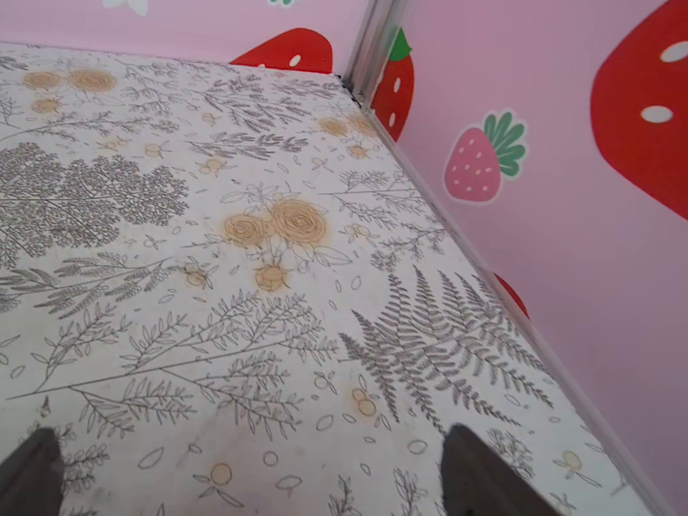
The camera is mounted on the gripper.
**I'm trying to figure out if pixel (541, 217) or pixel (108, 229) is closer to the camera. Which?**
Pixel (108, 229) is closest.

**nearer the camera? pixel (631, 112) or pixel (42, 241)**
Pixel (42, 241), it seems.

**Pixel (59, 433) or pixel (329, 202): which one is farther away from the camera?**
The more distant is pixel (329, 202).

